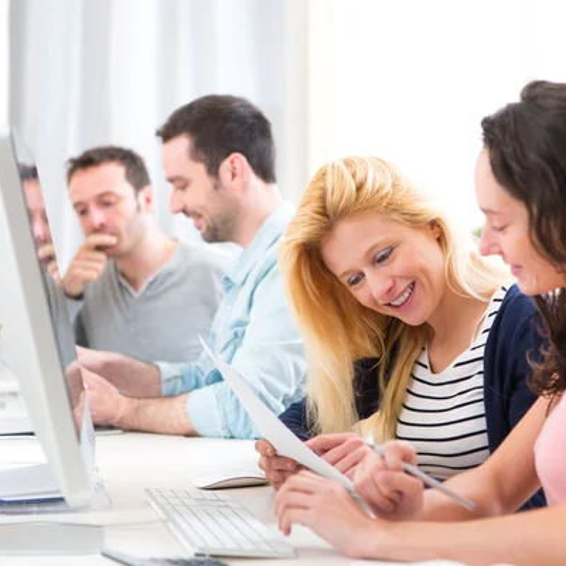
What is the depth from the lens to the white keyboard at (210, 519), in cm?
248.1
